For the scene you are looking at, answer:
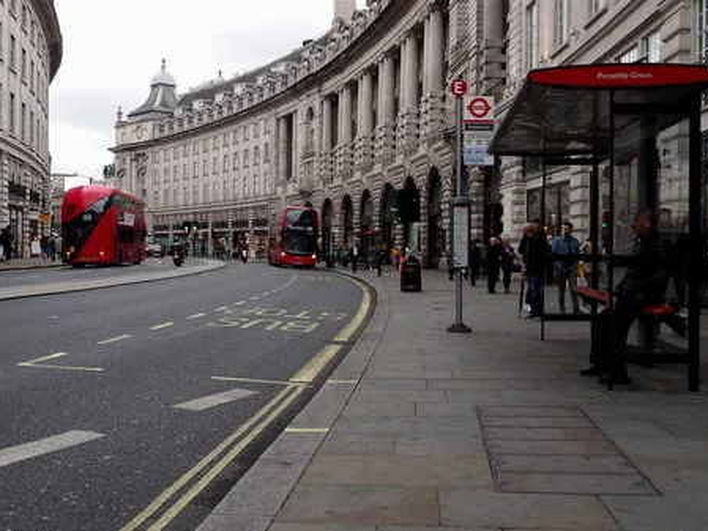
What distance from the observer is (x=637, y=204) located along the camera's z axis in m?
7.58

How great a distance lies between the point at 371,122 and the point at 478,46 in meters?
23.7

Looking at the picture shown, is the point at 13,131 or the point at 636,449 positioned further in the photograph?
the point at 13,131

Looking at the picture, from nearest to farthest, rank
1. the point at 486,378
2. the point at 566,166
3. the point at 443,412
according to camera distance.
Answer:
the point at 443,412
the point at 486,378
the point at 566,166

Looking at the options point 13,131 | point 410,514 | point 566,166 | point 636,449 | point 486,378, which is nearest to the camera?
point 410,514

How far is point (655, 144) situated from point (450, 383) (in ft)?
9.75

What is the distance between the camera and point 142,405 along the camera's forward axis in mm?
5937

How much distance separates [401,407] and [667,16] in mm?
14586

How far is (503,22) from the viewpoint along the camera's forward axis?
35152 mm

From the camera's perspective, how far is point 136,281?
75.0 feet

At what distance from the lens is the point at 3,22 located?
4198cm

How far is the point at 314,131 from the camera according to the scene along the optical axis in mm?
70710

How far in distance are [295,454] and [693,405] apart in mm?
3205

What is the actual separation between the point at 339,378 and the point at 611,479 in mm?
3411

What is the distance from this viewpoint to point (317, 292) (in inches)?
864

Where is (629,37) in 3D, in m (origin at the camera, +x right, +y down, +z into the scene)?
(6.74, -5.59, 19.32)

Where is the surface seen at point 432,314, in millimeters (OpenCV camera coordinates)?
(1431, 888, 14317)

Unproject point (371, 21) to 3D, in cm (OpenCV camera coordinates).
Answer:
(125, -1771, 5705)

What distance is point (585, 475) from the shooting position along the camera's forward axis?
397 centimetres

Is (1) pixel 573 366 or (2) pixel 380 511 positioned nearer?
(2) pixel 380 511

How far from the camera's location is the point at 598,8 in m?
22.0

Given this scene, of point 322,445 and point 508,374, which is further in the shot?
point 508,374

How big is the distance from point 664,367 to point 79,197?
2960 centimetres
